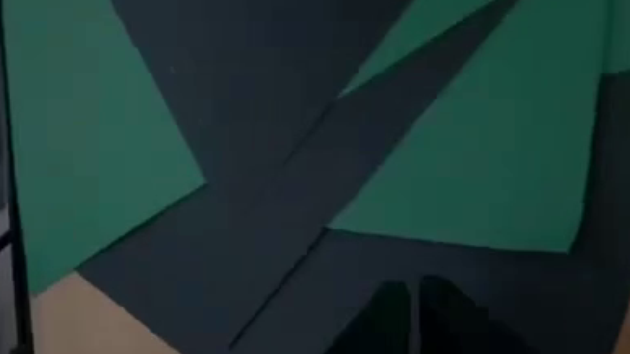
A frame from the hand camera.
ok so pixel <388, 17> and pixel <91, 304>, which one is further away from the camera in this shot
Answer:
pixel <91, 304>
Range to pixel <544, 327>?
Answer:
4.4 inches
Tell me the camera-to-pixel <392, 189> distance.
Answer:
5.6 inches
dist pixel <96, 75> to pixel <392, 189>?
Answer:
6.8 inches
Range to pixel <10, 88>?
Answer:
12.3 inches
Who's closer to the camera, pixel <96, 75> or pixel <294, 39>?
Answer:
pixel <294, 39>
